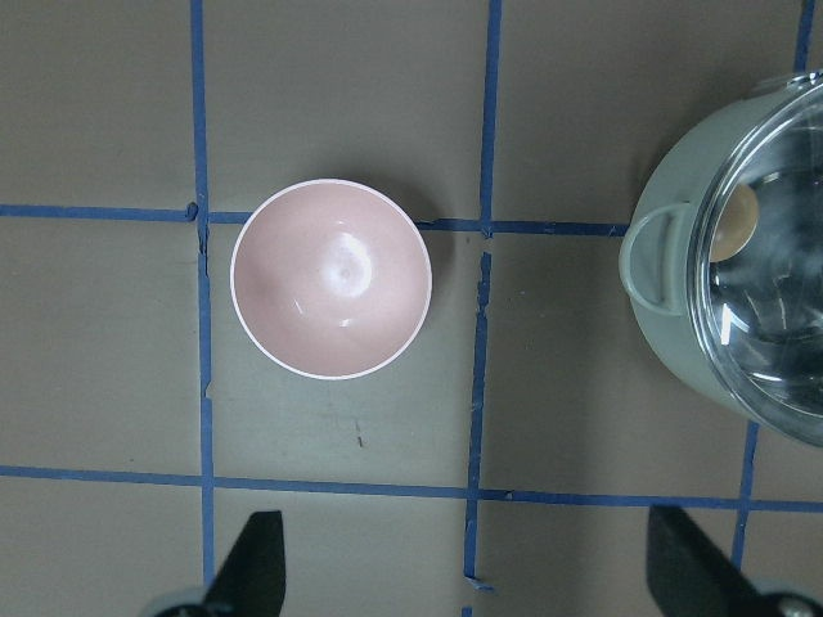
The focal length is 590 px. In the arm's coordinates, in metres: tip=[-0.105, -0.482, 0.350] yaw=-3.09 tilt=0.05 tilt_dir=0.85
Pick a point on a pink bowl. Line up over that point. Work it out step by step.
Pink bowl: at (329, 260)
Going straight down, the gripper lands at: (445, 318)
Gap right in the image: about -0.097 m
Gap up in the image: about 0.050 m
Image right, in the arm's axes = (cos(yaw), sin(yaw)) = (cos(-3.09), sin(-3.09)) = (-0.999, -0.052)
Image up, in the arm's axes = (-sin(yaw), cos(yaw)) = (0.052, -0.999)
Move = gap right * image right + gap up * image up = -0.097 * (-0.999, -0.052) + 0.050 * (0.052, -0.999) = (0.100, -0.045) m
New position = tip + move = (-0.105, -0.482) + (0.100, -0.045) = (-0.005, -0.527) m
Distance to move = sqrt(0.100^2 + (-0.045)^2) = 0.110 m
Lined up to begin with (within 0.02 m)? 0.110 >= 0.02, so no
